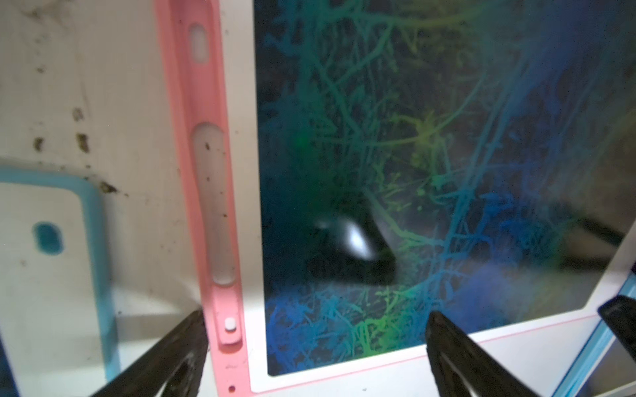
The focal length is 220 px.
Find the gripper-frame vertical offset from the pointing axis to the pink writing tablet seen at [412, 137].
up: 6.8 centimeters
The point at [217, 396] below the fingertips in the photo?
yes
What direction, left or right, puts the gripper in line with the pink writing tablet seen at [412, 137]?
right
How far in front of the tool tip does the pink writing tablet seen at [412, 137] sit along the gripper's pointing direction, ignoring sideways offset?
around 2.5 centimeters
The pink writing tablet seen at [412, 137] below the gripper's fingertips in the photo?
no
